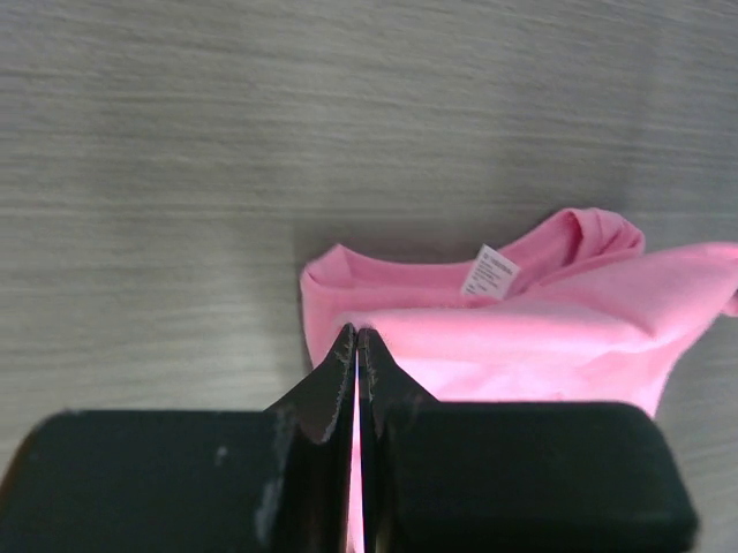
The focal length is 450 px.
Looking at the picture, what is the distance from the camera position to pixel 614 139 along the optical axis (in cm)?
29.6

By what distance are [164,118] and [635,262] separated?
0.776ft

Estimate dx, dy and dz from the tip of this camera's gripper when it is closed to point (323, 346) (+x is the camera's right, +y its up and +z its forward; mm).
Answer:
(-22, -18, 95)

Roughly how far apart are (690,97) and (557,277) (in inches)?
6.50

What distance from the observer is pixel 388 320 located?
18.2 centimetres

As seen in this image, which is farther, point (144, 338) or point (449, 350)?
point (144, 338)

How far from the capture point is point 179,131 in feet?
0.69

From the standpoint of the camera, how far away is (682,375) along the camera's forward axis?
0.37 metres

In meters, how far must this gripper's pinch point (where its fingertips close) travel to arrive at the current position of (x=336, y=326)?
0.09

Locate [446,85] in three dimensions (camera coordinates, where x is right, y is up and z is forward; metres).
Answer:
(0.042, 0.107, 0.249)

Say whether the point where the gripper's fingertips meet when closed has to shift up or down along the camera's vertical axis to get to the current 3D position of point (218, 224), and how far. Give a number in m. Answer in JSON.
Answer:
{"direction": "up", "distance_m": 0.045}

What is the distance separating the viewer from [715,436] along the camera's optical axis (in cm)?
40.6

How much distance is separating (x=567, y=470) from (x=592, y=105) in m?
0.31

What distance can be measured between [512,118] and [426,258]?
0.10 m

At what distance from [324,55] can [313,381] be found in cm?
18.6

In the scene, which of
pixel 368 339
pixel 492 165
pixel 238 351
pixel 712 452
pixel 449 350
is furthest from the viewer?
pixel 712 452

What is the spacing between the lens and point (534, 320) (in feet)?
0.62

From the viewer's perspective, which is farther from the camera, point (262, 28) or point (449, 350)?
point (262, 28)

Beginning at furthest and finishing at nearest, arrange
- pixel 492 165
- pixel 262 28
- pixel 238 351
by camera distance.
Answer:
pixel 492 165
pixel 238 351
pixel 262 28

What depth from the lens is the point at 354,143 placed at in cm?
23.8

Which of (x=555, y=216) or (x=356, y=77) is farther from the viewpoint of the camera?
(x=555, y=216)

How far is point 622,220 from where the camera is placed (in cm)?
29.8

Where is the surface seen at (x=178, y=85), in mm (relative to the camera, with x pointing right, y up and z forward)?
(-88, 89, 206)

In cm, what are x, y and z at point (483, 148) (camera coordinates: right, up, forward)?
(6.7, 7.7, 26.4)

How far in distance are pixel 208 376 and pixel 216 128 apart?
0.412ft

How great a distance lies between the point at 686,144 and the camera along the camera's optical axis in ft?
1.05

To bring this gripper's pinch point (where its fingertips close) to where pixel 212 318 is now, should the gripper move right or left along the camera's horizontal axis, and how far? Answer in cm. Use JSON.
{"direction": "left", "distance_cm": 7.7}
